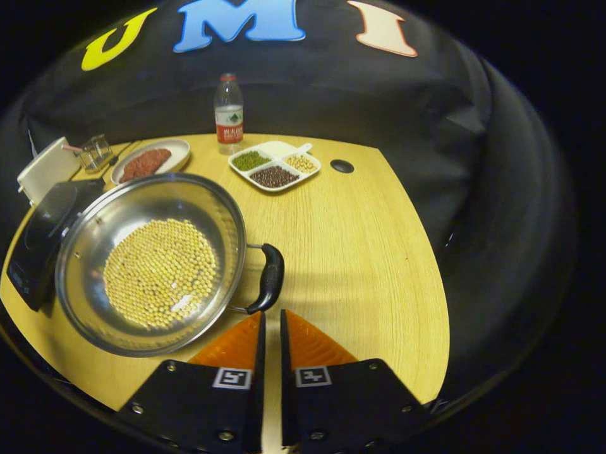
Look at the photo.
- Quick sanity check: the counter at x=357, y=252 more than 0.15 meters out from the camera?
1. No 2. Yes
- 2
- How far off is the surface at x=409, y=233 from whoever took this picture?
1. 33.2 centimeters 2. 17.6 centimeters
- 1
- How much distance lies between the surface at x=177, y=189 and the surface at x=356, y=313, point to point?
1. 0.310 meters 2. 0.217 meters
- 1
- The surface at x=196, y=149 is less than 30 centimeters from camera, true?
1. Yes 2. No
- 2
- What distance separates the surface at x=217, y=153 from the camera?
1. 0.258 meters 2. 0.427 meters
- 2
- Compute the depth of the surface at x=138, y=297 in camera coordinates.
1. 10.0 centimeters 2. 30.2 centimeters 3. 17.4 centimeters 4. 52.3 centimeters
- 3
